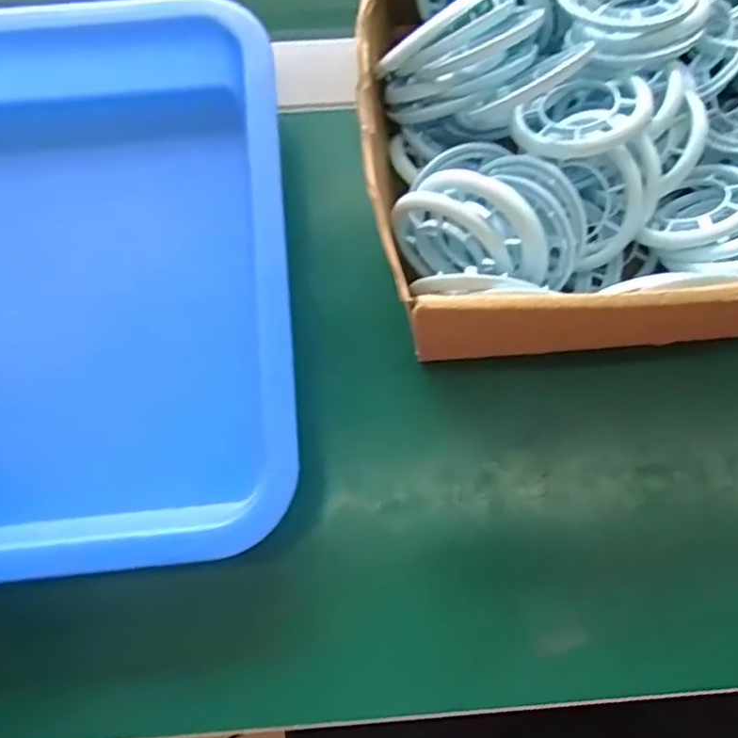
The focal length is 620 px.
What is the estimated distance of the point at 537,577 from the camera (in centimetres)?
27.5

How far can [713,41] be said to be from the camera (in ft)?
0.88

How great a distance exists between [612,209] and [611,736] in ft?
1.23

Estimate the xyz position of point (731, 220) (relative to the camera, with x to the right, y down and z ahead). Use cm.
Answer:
(15.2, -6.2, 24.5)

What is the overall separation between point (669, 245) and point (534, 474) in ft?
0.38

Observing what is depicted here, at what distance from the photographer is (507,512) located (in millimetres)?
277

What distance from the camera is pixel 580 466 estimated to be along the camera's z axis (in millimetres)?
274

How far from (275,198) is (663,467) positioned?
215 millimetres

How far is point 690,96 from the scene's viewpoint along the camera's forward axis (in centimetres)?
26.0

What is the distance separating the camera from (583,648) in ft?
0.88

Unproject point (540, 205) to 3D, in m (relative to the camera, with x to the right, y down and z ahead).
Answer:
(0.072, -0.065, 0.251)

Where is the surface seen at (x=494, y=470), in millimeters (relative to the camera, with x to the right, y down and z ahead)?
(60, 48, 280)

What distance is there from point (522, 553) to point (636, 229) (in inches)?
6.02

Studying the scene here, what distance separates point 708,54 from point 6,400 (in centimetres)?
39.2

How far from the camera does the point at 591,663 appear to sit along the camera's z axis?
26.7cm

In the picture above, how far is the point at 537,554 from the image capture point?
274 millimetres

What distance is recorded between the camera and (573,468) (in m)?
0.27
